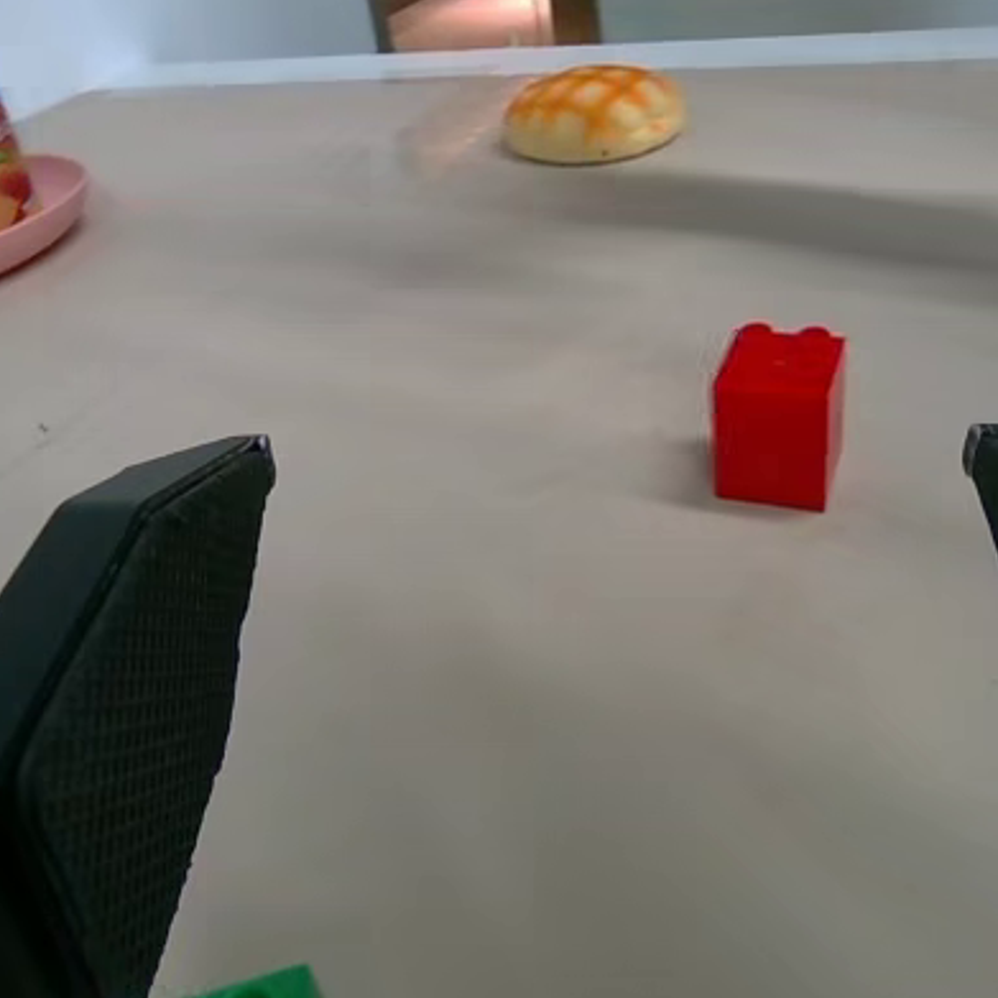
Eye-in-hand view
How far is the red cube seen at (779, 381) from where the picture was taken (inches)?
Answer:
approx. 10.3 inches
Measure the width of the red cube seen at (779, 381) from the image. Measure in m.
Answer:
approx. 0.033 metres
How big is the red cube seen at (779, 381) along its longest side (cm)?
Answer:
approx. 4.7 centimetres
